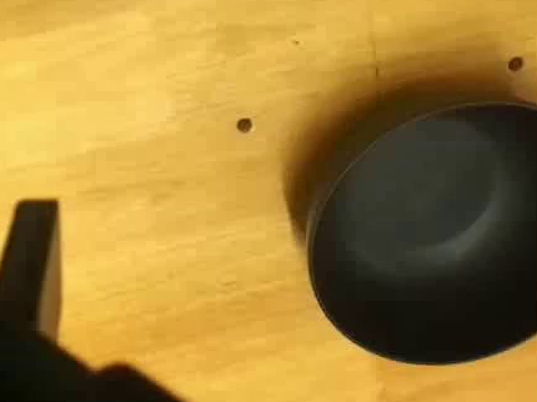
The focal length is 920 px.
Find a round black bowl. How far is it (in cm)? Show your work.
Location: (450, 185)
Edge pixels: (462, 105), (462, 361)
Size in the image = 361 - 105 = 256 px
Physical size ~ 15.6 cm
Depth = focal length * physical size / size in the image = 920 * 15.6 / 256 = 56.1 cm
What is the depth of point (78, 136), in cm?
53.7
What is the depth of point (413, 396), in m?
0.638
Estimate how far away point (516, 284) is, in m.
0.559
